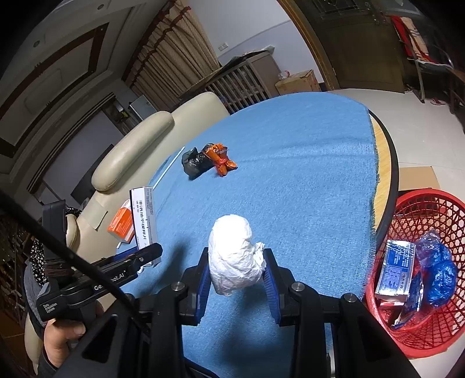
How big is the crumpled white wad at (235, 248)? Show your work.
Real size ≈ 4.8 cm
Endpoints: (233, 214), (239, 289)
Apparent size = sqrt((239 - 233)^2 + (289 - 214)^2) = 75 px
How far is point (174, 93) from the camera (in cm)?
313.7
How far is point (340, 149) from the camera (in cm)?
26.0
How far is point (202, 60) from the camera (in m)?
2.266
